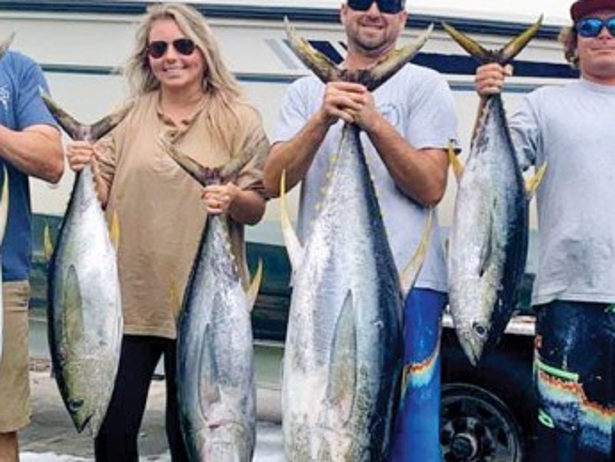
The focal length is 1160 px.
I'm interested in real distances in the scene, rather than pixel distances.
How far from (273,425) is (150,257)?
5.36ft

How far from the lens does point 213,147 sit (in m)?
3.08

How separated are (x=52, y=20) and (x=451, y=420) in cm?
203

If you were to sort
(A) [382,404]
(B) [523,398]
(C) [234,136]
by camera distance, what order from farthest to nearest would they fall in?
1. (B) [523,398]
2. (C) [234,136]
3. (A) [382,404]

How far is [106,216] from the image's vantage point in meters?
3.04

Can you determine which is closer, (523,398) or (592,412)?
(592,412)

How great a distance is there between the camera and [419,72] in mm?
2998

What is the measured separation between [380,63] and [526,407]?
1586 mm

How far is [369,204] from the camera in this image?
271 cm

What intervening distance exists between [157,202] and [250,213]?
30 cm

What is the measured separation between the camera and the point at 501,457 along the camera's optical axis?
394cm

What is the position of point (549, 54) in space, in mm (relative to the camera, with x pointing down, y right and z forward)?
(-598, 822, 3920)

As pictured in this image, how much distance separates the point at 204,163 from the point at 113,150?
0.97 ft

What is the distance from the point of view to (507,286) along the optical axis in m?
2.85

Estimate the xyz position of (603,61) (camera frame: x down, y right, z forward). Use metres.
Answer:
(-0.45, 0.78, 3.06)

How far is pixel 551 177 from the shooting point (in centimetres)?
310

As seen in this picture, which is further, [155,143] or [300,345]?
[155,143]

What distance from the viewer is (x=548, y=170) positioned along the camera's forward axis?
10.2 ft

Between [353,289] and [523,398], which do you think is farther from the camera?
[523,398]

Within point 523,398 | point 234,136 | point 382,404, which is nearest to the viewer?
point 382,404

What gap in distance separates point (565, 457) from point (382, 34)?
4.00 feet

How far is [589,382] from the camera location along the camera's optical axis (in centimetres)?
306

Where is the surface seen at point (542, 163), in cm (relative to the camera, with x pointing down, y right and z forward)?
(-18, 63, 313)
